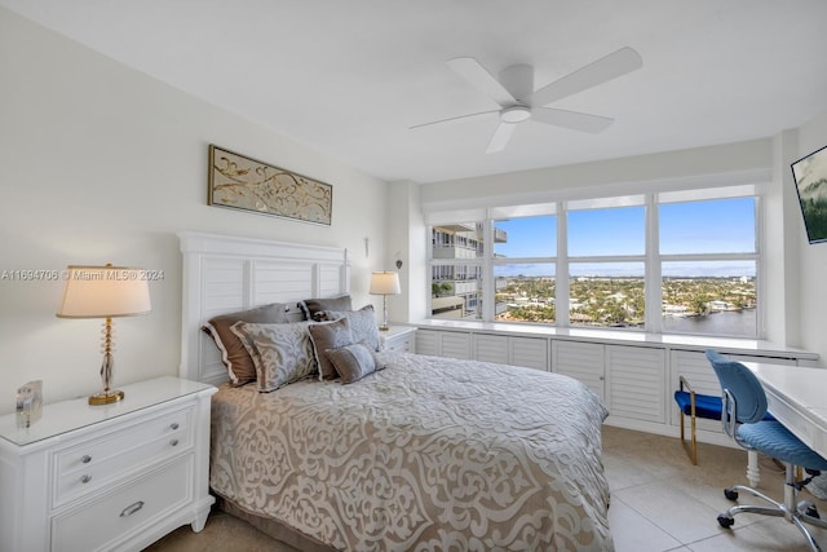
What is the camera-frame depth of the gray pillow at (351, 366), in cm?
229.3
